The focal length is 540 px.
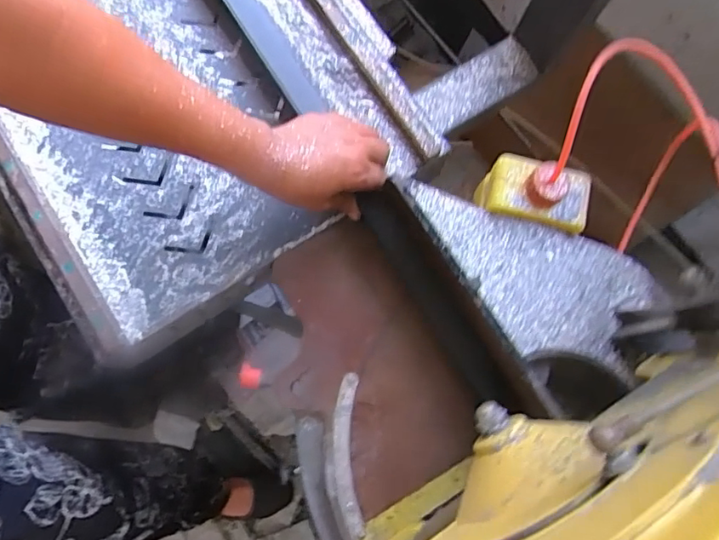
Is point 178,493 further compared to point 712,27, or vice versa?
point 178,493

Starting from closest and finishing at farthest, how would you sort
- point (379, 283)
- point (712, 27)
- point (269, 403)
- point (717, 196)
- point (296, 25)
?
point (379, 283), point (296, 25), point (712, 27), point (717, 196), point (269, 403)

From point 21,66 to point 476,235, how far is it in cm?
39.9

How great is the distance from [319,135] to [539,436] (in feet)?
0.958

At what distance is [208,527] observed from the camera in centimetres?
113.9

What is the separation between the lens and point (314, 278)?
536mm

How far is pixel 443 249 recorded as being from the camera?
0.464 meters

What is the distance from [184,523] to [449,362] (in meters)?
0.693

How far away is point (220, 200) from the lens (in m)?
0.550

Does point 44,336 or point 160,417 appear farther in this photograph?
point 160,417

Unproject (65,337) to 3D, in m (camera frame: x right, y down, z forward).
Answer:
(-0.401, 0.092, 0.735)

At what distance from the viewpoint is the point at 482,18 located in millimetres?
1162

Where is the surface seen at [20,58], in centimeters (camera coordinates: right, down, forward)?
(-18.1, -11.3, 28.8)

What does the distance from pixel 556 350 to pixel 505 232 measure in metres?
0.128

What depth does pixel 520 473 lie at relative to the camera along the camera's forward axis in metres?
0.328

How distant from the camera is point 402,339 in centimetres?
52.0

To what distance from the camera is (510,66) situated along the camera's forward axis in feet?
2.050

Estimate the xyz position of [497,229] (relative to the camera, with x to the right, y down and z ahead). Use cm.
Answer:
(13.9, -4.1, 54.5)

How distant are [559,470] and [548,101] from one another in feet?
2.335

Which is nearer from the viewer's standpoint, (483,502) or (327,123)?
(483,502)

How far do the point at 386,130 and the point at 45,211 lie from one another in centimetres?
34.7

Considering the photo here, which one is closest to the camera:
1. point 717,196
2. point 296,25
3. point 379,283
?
point 379,283

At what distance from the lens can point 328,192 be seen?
0.473m
